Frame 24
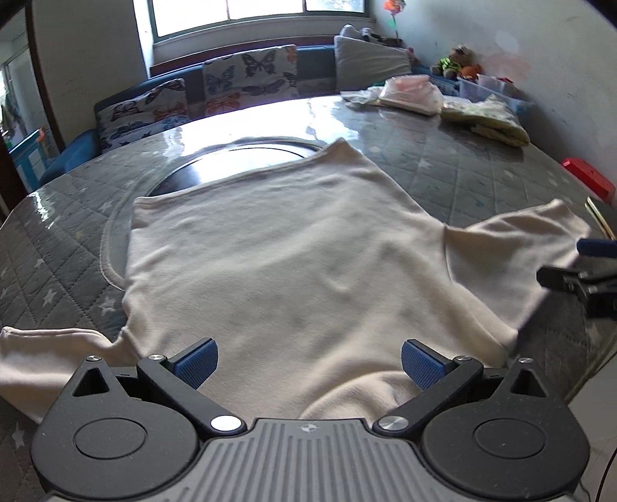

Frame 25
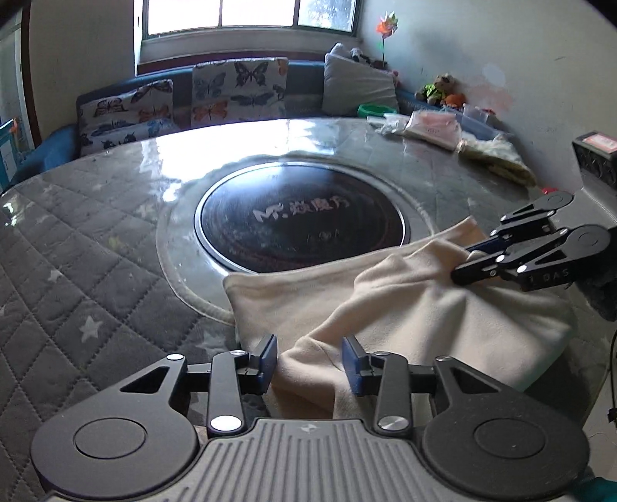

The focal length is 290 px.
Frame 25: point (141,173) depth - 0.36m
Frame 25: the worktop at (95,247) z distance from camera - 0.24m
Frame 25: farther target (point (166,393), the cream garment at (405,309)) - The cream garment at (405,309)
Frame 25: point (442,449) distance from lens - 0.05m
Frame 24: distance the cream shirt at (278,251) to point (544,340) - 0.23m
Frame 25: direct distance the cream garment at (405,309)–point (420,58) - 2.46m
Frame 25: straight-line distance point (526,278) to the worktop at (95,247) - 0.39m
